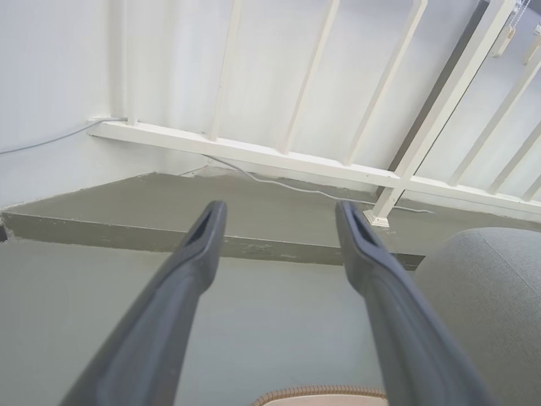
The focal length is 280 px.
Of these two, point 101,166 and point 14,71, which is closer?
point 14,71

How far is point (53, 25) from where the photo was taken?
45.4 centimetres

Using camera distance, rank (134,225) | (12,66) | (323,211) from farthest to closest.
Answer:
1. (323,211)
2. (134,225)
3. (12,66)

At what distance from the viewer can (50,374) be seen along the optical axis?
1.432ft

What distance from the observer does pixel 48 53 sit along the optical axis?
0.47 metres

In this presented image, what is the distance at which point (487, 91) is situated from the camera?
0.87 metres

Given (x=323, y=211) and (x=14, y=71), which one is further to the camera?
(x=323, y=211)

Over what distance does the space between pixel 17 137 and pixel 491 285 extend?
92.3cm

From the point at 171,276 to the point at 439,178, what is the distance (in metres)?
1.20

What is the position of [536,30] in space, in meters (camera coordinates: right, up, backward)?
(0.731, 0.472, -0.698)

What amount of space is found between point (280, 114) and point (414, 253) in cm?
61.1

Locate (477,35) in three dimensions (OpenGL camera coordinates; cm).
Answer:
(50.5, 40.7, -63.7)

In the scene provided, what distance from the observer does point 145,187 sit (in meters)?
0.76

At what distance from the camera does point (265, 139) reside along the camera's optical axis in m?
0.96

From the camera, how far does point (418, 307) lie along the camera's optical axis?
0.07 meters

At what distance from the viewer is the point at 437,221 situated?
105.0 cm

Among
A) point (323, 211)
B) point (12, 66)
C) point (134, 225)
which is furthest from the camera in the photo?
point (323, 211)

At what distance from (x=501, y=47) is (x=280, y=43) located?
1.939ft

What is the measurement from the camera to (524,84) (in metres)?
0.70

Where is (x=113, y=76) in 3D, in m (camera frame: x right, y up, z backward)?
(-0.340, 0.275, -0.582)

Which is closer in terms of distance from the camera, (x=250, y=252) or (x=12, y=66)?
(x=12, y=66)

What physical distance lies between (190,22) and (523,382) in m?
0.96

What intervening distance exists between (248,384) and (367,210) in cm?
65.1
